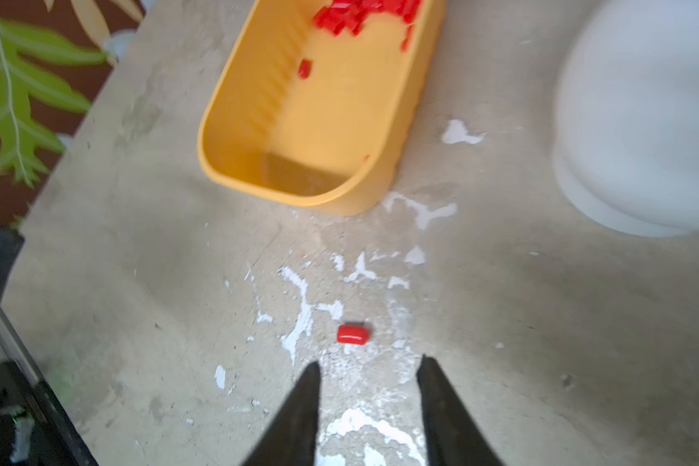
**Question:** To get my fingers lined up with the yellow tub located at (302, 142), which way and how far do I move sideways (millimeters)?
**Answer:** Left 66 millimeters

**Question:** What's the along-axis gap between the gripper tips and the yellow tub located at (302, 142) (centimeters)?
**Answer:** Approx. 20.0 centimeters

